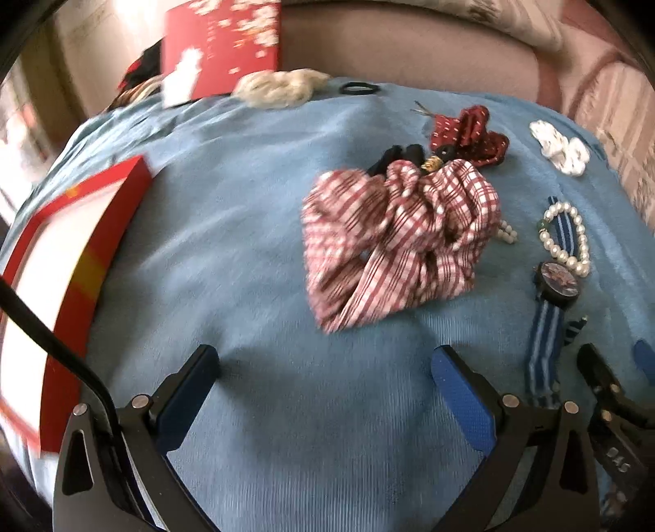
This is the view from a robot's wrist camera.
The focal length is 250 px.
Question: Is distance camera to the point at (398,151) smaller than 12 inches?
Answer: Yep

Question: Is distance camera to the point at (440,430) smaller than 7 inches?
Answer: Yep

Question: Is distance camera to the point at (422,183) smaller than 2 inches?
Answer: Nope

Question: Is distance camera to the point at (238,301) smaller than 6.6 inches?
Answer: Yep

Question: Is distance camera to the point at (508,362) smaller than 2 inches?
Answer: Nope

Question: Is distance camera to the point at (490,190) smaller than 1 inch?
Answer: Nope

